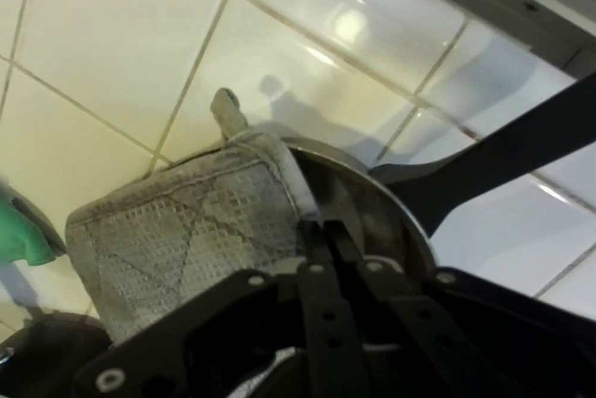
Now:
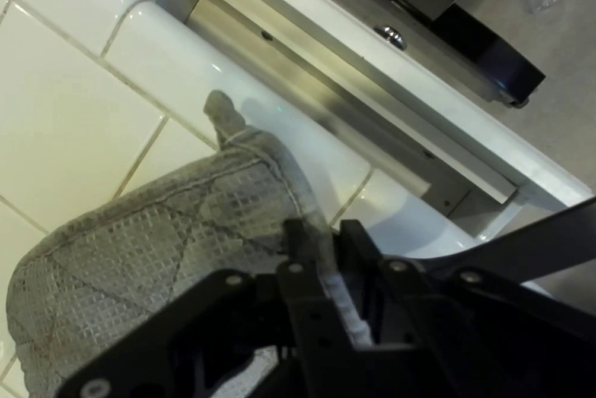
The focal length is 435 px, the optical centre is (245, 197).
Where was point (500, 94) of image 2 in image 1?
out of view
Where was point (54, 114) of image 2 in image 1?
[113, 9]
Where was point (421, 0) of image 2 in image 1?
out of view
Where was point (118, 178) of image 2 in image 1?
[185, 69]
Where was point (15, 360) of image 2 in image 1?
hidden
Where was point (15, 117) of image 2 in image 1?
[76, 17]
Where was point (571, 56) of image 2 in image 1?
out of view
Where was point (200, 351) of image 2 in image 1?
on the gripper
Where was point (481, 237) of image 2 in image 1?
hidden
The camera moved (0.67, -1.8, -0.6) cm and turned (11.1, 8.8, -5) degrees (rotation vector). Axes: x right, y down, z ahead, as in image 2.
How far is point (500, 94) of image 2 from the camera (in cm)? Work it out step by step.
In image 1: out of view, so can't triangulate
Estimated depth ≈ 102.8 cm
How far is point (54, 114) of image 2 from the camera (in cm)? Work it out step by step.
In image 1: (113, 9)
Lens distortion: small
Without the rotation = (113, 9) rotated by (-11.1, -8.8, 5) degrees = (61, 82)
Shift in y = 82 - 114 = -32 px
Pixels from centre = 82 - 197 = -115 px
Depth = (focal length · move down - pixels from centre · move ahead) / shift = (435 · (-1.8) - (-115) · (-0.6)) / (-32) = (-783 - 69) / (-32) = -852 / (-32) = 26.6 cm
